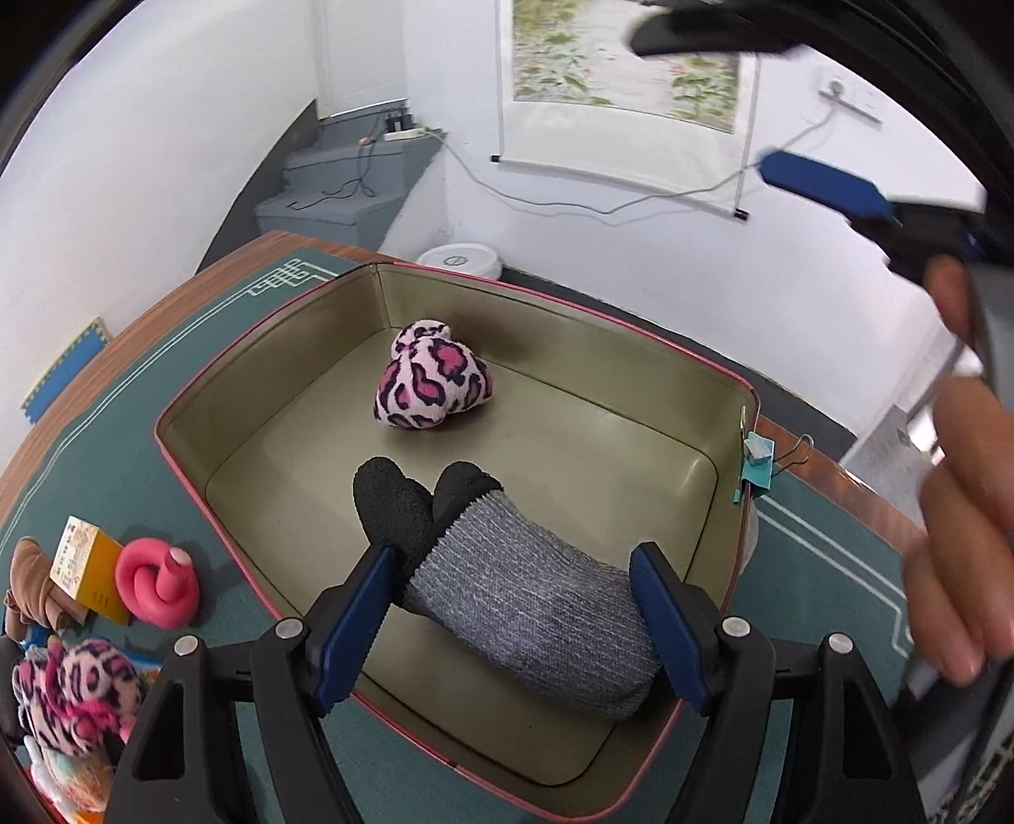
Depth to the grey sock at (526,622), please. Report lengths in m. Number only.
0.097
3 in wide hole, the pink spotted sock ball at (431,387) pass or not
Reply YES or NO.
YES.
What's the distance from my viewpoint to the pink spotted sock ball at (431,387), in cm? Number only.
17.5
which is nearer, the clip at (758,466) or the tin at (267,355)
clip
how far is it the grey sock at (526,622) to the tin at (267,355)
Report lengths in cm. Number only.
19.5
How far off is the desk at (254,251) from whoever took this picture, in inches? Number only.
17.1
